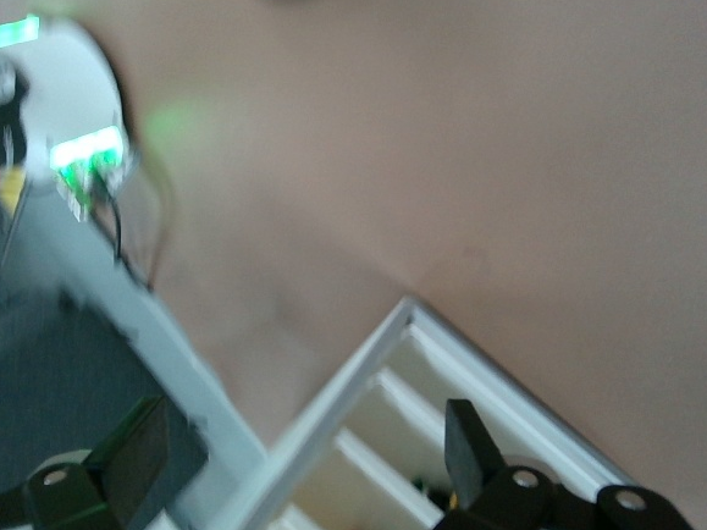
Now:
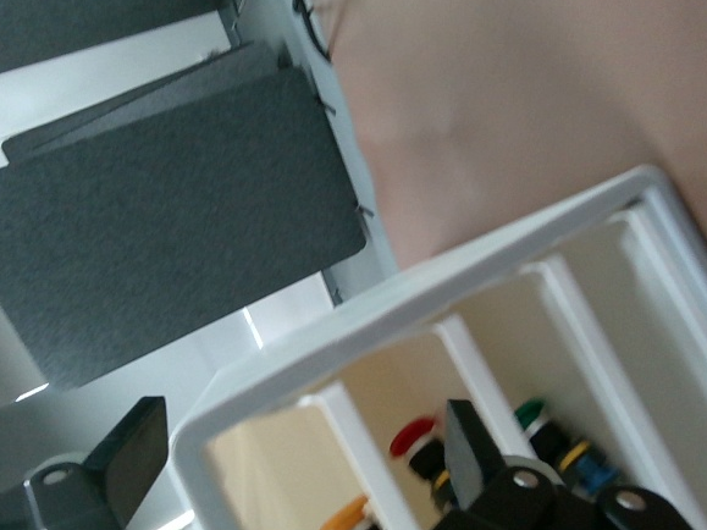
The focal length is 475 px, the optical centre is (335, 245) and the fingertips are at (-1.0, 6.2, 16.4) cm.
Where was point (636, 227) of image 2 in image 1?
[418, 334]
